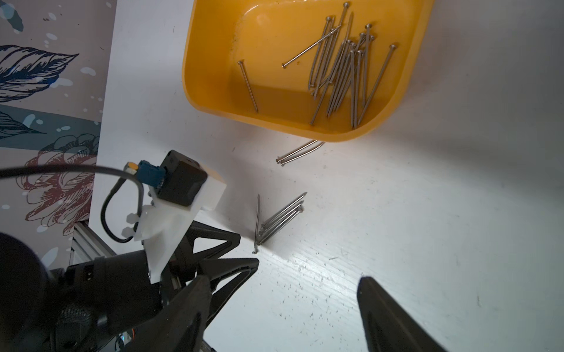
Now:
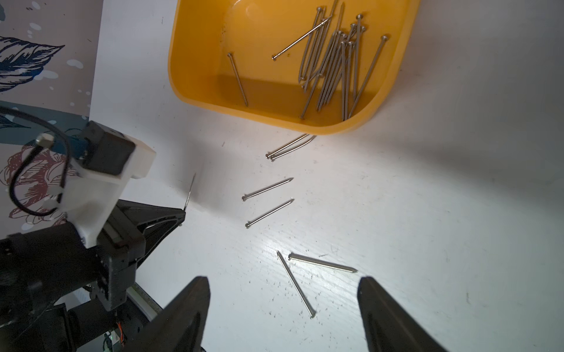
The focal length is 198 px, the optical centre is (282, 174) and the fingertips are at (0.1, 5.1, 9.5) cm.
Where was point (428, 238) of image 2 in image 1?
[437, 241]
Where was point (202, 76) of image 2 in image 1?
[214, 84]
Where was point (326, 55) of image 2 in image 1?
[335, 63]
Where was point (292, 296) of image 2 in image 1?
[302, 298]
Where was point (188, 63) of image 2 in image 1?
[201, 72]
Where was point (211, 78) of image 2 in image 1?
[223, 85]
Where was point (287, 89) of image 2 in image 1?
[297, 96]
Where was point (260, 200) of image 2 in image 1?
[271, 204]
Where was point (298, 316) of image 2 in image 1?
[308, 318]
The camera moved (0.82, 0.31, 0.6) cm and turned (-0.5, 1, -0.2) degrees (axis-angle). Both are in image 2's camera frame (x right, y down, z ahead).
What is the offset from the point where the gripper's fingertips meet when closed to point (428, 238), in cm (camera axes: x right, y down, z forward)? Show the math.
In image 1: (437, 241)
Lens distortion: small
Without the rotation = (437, 241) rotated by (0.5, -1, 0.2) degrees = (431, 239)
Parallax in x = 431 - 428 = 3 px, too small to triangulate
Depth by eye ~ 17.4 cm
Right of the camera ~ 12.8 cm
Down from the camera ~ 5.3 cm
From the fingertips = (right, down, depth) - fingertips = (12.8, 5.3, 17.4) - (0.1, 5.1, 9.5) = (12.7, 0.2, 7.9) cm
Between the fingers? no
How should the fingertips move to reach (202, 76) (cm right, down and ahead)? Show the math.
In image 1: (214, 84)
Lens distortion: small
Without the rotation = (214, 84) rotated by (0.5, -1, 0.2) degrees = (210, 81)
Parallax in x = 210 - 202 = 8 px, too small to triangulate
Depth by eye ~ 26.1 cm
Right of the camera ~ -10.5 cm
Down from the camera ~ -12.0 cm
From the fingertips = (right, down, depth) - fingertips = (-10.5, -12.0, 26.1) - (0.1, 5.1, 9.5) = (-10.6, -17.1, 16.6) cm
Between the fingers? no
